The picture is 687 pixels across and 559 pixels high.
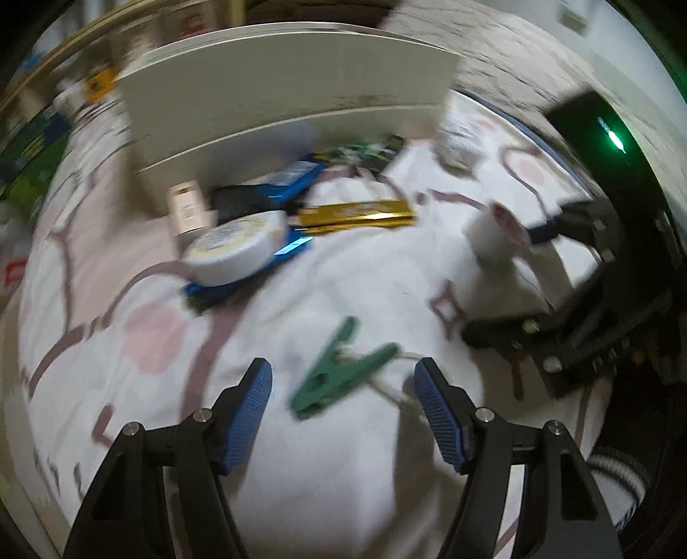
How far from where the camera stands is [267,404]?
0.369ft

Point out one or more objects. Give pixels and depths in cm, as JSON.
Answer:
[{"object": "green clip", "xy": [344, 370], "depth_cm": 11.5}]

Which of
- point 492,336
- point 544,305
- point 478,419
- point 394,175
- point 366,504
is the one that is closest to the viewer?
point 478,419

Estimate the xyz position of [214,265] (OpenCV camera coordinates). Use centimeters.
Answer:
(-6.0, -1.4, 11.4)

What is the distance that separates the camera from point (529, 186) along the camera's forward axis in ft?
0.78

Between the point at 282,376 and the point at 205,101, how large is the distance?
0.17m

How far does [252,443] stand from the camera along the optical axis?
103mm

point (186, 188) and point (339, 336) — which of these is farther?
point (186, 188)

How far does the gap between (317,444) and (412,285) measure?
101 mm

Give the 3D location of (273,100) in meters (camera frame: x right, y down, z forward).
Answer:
(-0.045, -0.127, 0.135)

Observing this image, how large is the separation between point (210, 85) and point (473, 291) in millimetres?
210

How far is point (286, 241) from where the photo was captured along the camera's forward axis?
0.14 m

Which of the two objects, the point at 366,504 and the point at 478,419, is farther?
the point at 366,504

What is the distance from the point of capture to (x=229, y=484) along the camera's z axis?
0.09 m

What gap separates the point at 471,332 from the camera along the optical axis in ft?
0.42

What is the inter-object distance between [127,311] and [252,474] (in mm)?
117

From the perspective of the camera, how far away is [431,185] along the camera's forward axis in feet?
0.66

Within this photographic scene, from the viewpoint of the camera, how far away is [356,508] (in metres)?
0.09
